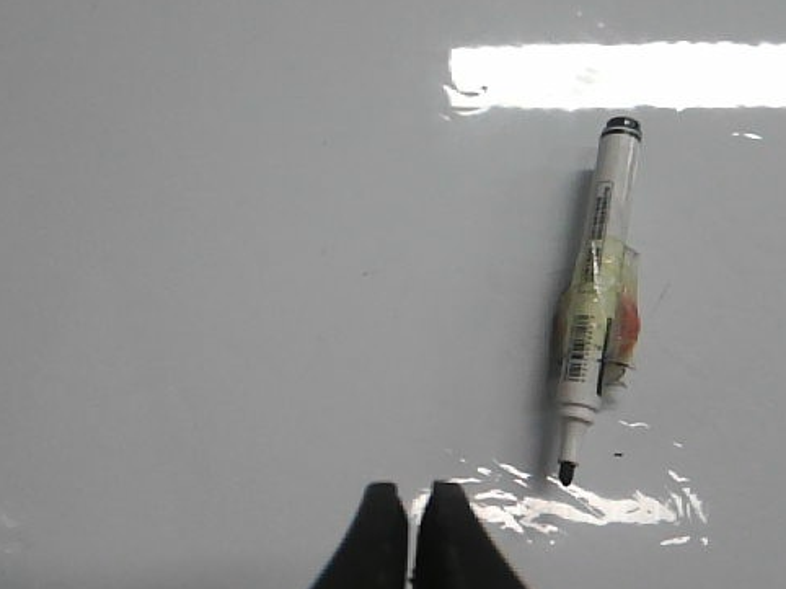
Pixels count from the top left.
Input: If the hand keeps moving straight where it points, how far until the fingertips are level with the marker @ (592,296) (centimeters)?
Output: 16.0 cm.
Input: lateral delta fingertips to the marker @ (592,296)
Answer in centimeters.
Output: Right by 6.4 cm.
